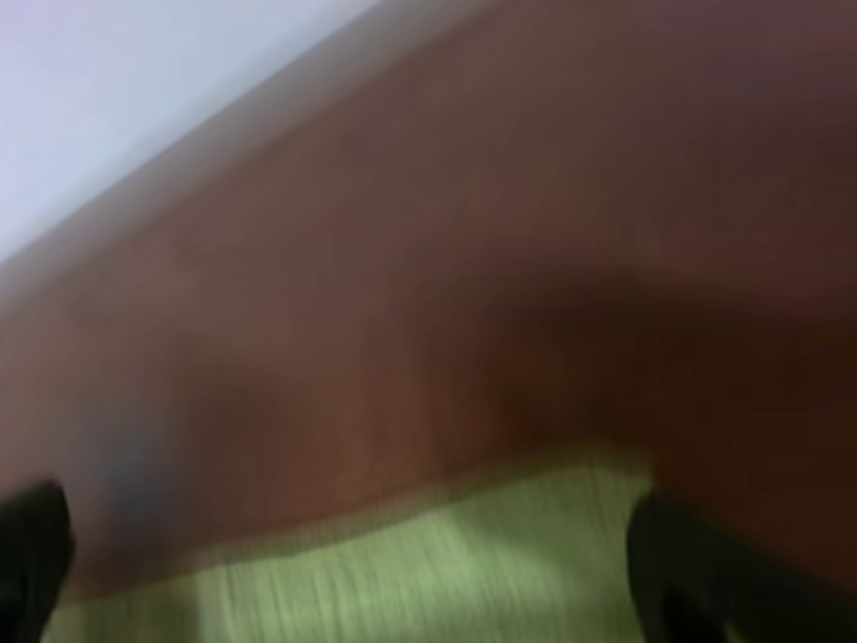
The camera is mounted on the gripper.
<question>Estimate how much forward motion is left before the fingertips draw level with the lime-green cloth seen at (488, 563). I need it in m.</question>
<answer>about 0.050 m</answer>
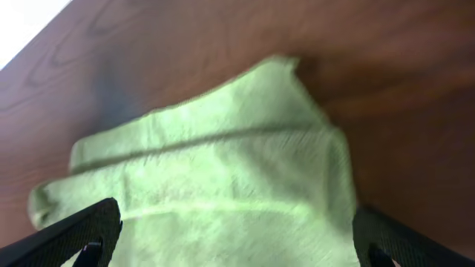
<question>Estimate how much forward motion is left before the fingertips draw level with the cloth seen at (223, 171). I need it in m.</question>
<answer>about 0.071 m</answer>
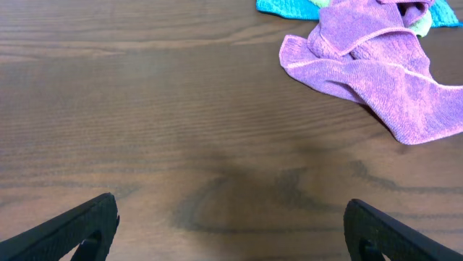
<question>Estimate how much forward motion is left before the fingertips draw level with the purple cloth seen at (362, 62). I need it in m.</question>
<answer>about 0.175 m</answer>
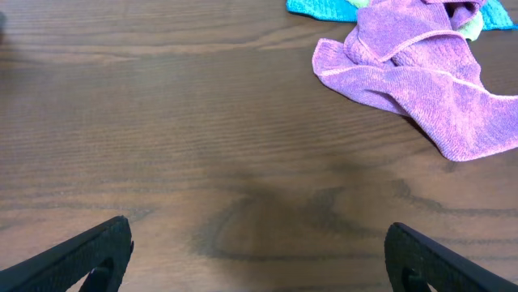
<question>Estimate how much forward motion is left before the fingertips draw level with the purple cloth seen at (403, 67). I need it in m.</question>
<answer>about 0.179 m</answer>
